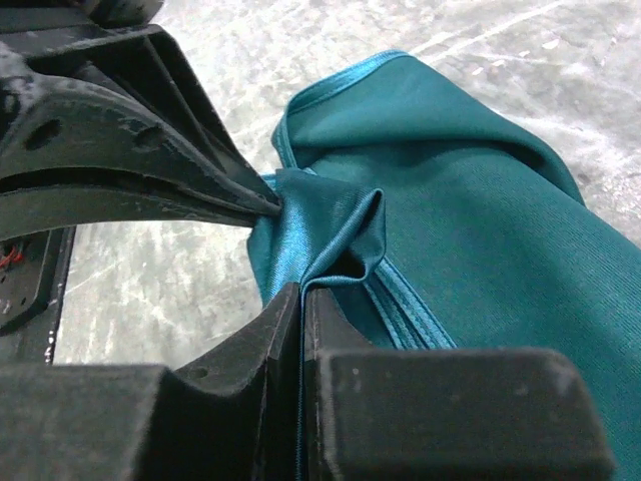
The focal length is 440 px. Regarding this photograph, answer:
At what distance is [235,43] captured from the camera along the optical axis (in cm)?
33.9

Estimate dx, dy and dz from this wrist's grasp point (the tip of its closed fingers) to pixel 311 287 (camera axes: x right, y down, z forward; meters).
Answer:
(0.002, -0.002, 0.005)

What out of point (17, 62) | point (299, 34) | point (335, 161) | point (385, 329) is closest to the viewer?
point (17, 62)

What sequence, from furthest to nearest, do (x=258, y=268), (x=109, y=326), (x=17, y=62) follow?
(x=109, y=326) > (x=258, y=268) > (x=17, y=62)

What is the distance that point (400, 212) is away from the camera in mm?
176

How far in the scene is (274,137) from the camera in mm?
218

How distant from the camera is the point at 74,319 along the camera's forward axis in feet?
0.924

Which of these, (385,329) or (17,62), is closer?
(17,62)

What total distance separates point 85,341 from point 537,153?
0.262 metres

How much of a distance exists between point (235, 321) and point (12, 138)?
0.466ft

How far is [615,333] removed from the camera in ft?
0.390

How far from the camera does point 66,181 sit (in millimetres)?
103

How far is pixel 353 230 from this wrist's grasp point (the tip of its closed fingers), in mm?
32

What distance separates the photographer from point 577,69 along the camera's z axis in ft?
0.549

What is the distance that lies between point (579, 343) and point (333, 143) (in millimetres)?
128

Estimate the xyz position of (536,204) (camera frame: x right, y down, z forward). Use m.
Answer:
(0.072, -0.012, 0.144)

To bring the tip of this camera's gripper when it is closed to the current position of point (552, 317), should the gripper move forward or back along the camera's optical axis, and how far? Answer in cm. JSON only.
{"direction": "back", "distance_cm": 1.8}

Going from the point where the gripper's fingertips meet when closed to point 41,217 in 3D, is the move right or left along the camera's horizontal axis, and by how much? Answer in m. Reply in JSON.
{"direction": "left", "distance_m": 0.064}

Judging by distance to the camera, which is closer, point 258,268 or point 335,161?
point 258,268

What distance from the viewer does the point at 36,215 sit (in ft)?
0.344

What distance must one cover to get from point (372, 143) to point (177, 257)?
13.1cm

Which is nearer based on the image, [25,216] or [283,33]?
[25,216]

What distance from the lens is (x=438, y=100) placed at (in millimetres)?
183

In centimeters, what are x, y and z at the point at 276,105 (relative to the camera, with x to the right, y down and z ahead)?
(-2.7, -8.3, 26.9)

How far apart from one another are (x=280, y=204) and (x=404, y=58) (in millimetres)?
96

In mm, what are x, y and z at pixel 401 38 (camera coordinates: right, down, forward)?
(44, -109, 233)

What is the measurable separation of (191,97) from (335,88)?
3.21 inches
